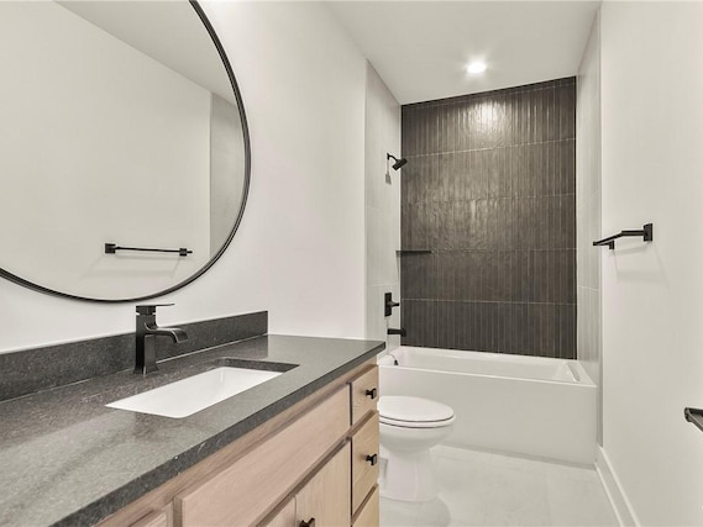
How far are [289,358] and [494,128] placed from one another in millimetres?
2922

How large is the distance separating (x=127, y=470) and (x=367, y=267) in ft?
7.81

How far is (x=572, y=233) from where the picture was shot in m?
3.14

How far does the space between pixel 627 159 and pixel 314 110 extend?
1.49 metres

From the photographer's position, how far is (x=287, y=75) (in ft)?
6.27

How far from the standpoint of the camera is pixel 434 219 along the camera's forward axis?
3.58m

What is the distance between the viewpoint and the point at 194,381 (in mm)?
1091

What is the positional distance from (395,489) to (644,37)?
7.37 ft

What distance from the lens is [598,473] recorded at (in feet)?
7.44

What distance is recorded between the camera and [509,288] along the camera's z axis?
3.33 m

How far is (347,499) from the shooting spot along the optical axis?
1144mm

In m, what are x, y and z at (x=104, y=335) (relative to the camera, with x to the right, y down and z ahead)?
(-0.62, 0.18, 1.06)

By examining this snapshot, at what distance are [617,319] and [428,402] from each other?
40.6 inches

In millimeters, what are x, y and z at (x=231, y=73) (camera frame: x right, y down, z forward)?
(-435, -693, 1515)

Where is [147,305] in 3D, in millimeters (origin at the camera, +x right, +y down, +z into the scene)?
(-552, 114, 1136)

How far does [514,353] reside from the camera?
130 inches

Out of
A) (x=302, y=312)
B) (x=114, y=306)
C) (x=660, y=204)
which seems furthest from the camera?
(x=302, y=312)

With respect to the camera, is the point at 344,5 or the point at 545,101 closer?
the point at 344,5

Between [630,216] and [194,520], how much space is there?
6.00 feet

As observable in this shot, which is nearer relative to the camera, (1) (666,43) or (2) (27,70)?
(2) (27,70)

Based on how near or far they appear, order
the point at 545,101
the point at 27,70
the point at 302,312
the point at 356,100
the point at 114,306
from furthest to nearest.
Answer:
the point at 545,101
the point at 356,100
the point at 302,312
the point at 114,306
the point at 27,70

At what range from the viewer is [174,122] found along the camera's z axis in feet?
4.29

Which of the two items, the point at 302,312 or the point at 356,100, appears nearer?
the point at 302,312
